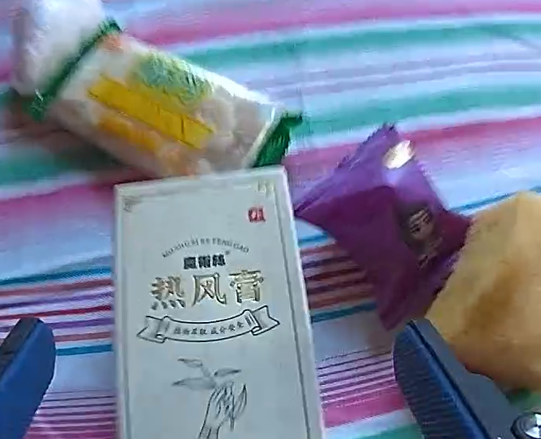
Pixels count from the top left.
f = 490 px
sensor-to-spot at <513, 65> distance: 0.227 m
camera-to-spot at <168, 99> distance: 0.187 m
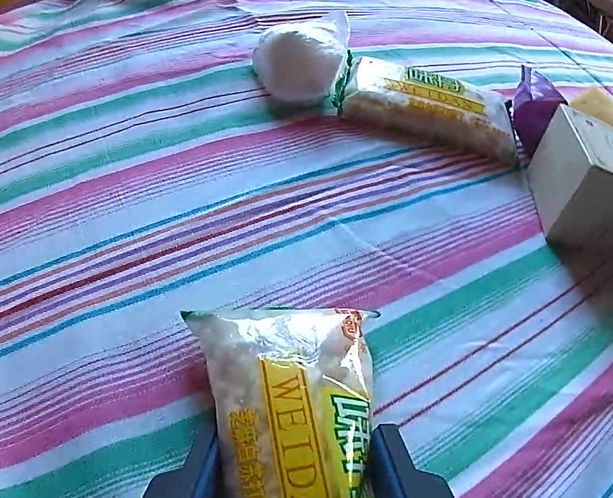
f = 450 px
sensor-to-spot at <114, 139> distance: 0.199 m
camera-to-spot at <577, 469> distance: 0.124 m
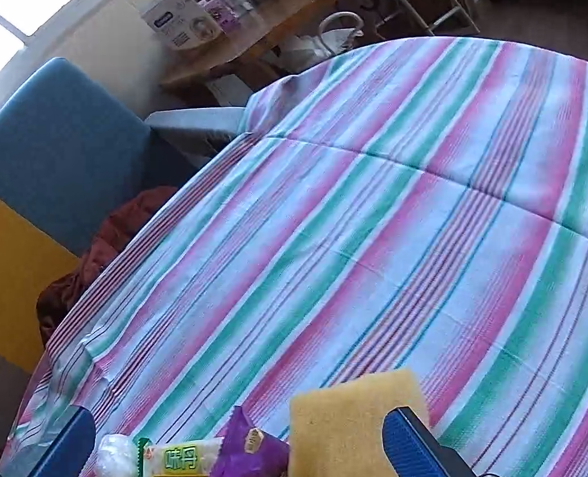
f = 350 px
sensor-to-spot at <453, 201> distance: 0.236 m
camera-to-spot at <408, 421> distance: 0.092 m
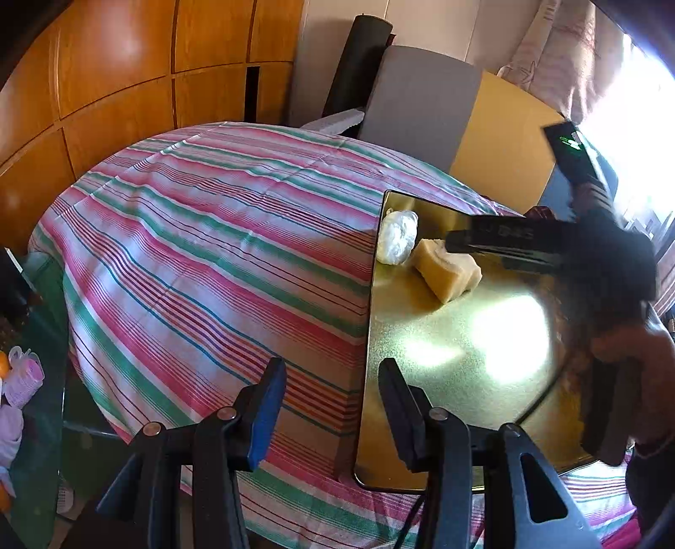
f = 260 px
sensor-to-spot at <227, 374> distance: 0.170 m
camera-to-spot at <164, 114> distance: 0.532 m
